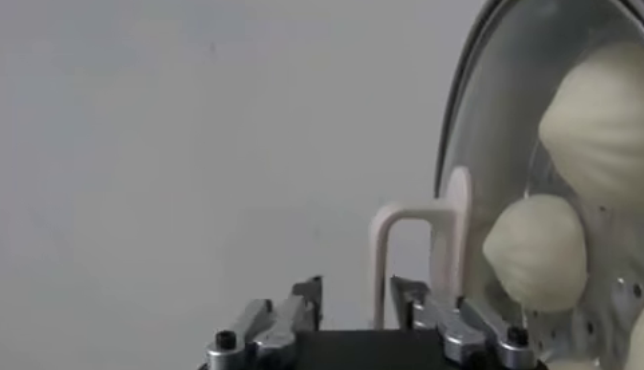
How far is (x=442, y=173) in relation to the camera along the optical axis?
327mm

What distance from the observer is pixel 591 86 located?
18.7cm

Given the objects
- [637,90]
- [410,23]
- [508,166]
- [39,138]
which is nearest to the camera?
[637,90]

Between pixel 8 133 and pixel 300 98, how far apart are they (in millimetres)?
384

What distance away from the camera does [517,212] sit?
0.925 feet

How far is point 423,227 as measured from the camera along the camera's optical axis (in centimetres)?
56.2

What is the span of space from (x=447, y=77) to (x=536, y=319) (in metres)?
0.320

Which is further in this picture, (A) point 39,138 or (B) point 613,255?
(A) point 39,138

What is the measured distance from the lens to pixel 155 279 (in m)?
0.590

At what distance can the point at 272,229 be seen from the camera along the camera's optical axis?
570 millimetres

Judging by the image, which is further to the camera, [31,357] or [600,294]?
[31,357]

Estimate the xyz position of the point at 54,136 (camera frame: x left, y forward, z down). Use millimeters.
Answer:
(346, 575, -63)

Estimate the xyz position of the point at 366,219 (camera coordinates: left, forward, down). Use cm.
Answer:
(-5.7, 56.3, 4.4)

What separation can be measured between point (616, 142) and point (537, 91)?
0.320 feet

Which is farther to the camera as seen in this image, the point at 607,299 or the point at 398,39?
the point at 398,39

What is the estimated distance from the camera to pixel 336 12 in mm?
532

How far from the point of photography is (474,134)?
11.81 inches

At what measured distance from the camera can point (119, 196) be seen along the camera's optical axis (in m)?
0.578

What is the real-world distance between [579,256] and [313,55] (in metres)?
0.384

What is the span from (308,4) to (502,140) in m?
0.332

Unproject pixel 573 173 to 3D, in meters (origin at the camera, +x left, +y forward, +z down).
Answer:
(-0.118, 0.201, -0.005)

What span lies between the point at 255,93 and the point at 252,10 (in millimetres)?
99

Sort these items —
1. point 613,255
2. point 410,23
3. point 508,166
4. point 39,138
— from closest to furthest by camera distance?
point 613,255, point 508,166, point 410,23, point 39,138
